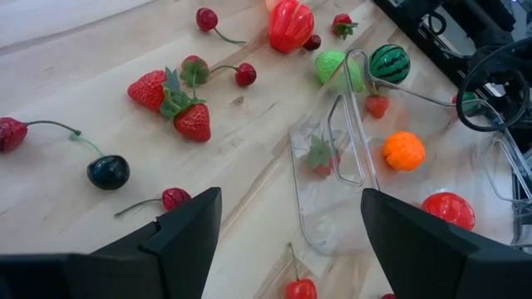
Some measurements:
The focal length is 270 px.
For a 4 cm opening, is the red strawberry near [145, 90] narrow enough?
Yes.
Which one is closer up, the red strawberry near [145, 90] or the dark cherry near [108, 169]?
The dark cherry sits closer.
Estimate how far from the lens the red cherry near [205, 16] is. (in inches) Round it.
I'd say 11 in.
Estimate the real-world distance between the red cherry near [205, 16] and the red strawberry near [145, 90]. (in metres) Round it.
The distance is about 0.13 m.
